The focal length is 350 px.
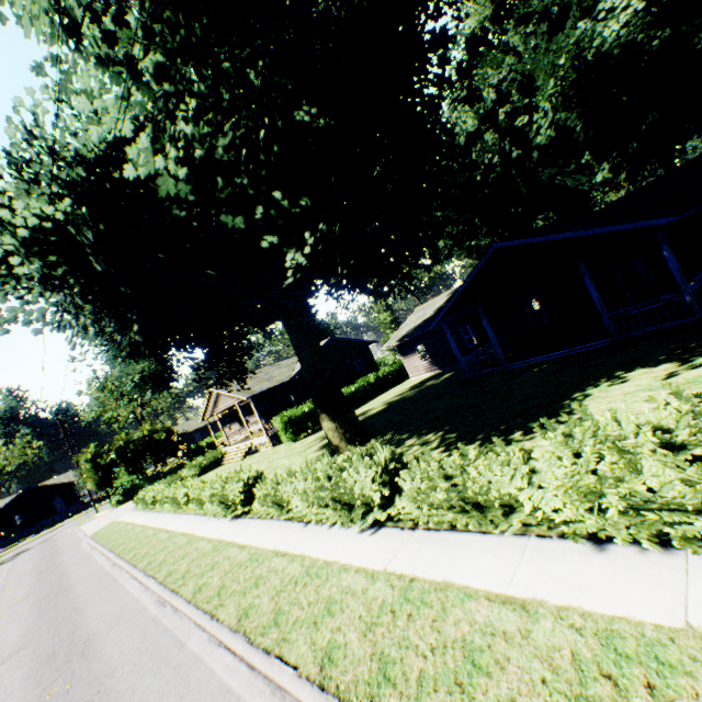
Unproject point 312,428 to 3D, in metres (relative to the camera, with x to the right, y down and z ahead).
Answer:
(-2.97, 5.90, 26.78)

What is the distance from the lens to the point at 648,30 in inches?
816

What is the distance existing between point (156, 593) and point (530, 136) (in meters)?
32.1

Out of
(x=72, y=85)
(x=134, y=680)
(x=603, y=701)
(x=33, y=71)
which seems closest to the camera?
(x=603, y=701)

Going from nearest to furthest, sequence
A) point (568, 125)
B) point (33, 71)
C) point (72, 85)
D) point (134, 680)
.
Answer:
1. point (134, 680)
2. point (33, 71)
3. point (72, 85)
4. point (568, 125)

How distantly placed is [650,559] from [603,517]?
66 centimetres

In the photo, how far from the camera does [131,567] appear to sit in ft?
42.0

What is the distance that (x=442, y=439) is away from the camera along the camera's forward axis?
11758mm

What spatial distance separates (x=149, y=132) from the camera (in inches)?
323

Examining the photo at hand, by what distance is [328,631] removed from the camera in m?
5.20

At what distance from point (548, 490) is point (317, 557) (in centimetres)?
494

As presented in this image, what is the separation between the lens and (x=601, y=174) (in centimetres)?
2714

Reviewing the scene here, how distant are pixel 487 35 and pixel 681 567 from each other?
38.1m

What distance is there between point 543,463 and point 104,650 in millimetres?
10120

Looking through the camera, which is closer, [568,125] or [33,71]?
[33,71]

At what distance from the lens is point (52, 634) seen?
1015 centimetres

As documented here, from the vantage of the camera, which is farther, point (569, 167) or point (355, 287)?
point (569, 167)

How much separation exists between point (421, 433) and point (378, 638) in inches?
360

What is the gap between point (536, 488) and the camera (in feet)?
18.0

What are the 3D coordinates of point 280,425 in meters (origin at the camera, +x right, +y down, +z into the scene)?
(-5.14, 5.38, 25.48)

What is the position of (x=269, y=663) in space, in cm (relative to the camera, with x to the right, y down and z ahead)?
(-119, 454, 511)

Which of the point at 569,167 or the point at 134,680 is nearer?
the point at 134,680

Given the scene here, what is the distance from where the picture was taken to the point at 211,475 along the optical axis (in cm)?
2820
